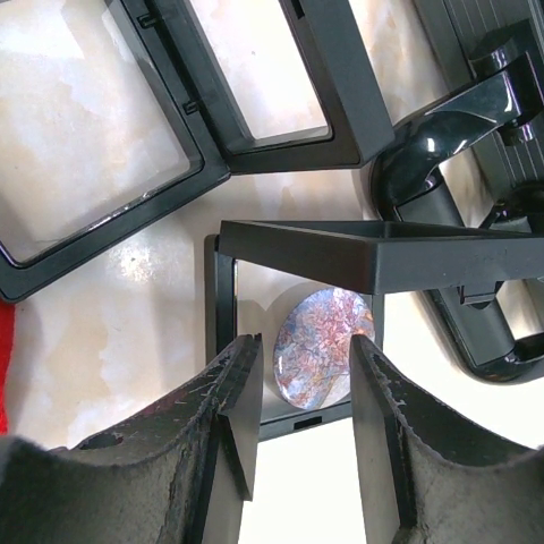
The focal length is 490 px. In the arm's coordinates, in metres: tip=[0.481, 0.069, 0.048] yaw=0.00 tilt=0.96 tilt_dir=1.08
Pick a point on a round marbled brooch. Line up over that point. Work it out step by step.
Round marbled brooch: pixel (319, 322)
Going straight down, the gripper lands at: (280, 336)
Error right in the image ≈ 0.014 m
Error up in the image ≈ 0.003 m
Image right, in the arm's axes = (cos(yaw), sin(yaw)) = (cos(0.00), sin(0.00)) = (1.000, 0.000)
Image up, in the arm's axes = (-sin(yaw), cos(yaw)) = (0.000, 1.000)
Move = error right × image right + error up × image up = 0.014 × (1.000, 0.000) + 0.003 × (0.000, 1.000) = (0.014, 0.003) m
Goal = tip + move = (0.481, 0.069) + (0.014, 0.003) = (0.495, 0.072) m
Distance to move = √(0.014² + 0.003²) = 0.014 m
Lined up to begin with (within 0.02 m)? 0.014 < 0.02, so yes
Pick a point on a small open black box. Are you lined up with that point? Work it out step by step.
Small open black box: pixel (226, 306)
Going straight down, the gripper lands at: (280, 336)
Error right in the image ≈ -0.017 m
Error up in the image ≈ 0.010 m
Image right, in the arm's axes = (cos(yaw), sin(yaw)) = (cos(0.00), sin(0.00)) = (1.000, 0.000)
Image up, in the arm's axes = (-sin(yaw), cos(yaw)) = (0.000, 1.000)
Move = error right × image right + error up × image up = -0.017 × (1.000, 0.000) + 0.010 × (0.000, 1.000) = (-0.017, 0.010) m
Goal = tip + move = (0.481, 0.069) + (-0.017, 0.010) = (0.464, 0.079) m
Distance to move = √((-0.017)² + 0.010²) = 0.01972 m
Lined up (within 0.02 m)? 0.01972 < 0.02, so yes
